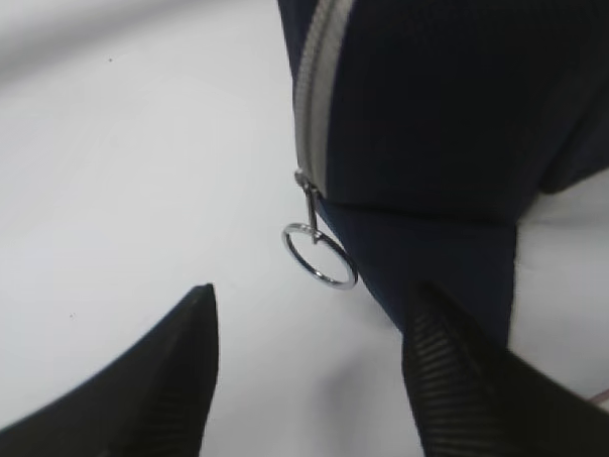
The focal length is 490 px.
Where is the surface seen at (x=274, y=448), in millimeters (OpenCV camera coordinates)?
(-11, 83, 192)

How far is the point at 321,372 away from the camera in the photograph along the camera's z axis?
0.678 feet

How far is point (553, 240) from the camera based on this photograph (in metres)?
0.225

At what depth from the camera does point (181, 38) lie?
1.265 feet

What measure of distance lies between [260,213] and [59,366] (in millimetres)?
117

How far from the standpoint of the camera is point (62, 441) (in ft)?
0.208

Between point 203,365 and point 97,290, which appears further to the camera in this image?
point 97,290

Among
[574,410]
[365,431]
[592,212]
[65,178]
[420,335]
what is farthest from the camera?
[65,178]

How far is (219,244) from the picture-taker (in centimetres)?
25.6

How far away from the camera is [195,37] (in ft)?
1.259

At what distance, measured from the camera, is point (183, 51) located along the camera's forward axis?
37.4cm

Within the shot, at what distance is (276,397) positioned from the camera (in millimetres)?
203

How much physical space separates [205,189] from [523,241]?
0.553 feet

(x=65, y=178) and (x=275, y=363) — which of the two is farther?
(x=65, y=178)

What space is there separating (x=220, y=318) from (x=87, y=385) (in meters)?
0.152

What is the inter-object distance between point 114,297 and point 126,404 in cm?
18.6

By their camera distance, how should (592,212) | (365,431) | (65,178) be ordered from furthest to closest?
(65,178) > (592,212) > (365,431)

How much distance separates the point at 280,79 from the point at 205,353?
0.261 meters

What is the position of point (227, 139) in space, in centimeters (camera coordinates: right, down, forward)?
(-4.7, -5.5, 30.4)

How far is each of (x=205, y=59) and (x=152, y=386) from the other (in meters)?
0.326

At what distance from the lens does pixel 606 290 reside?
0.207 metres

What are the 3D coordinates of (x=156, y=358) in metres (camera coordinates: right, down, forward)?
(-0.025, 0.022, 0.086)

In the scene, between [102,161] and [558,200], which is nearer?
[558,200]
